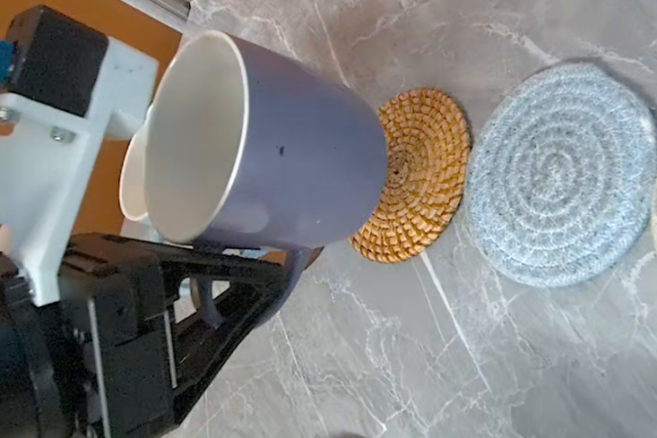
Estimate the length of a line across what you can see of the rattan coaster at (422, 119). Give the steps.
Actual span: about 10.4 cm
Edges: (397, 262), (434, 89)
Apparent span = sqrt((434 - 397)^2 + (262 - 89)^2) = 177 px
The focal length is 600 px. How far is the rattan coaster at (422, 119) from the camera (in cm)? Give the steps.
Depth = focal length * actual span / apparent span = 600 * 10.4 / 177 = 35.3 cm
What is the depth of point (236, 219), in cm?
24.8
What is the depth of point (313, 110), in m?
0.263
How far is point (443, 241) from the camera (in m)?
0.344
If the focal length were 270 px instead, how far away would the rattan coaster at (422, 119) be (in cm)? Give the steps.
Depth = focal length * actual span / apparent span = 270 * 10.4 / 177 = 15.9 cm
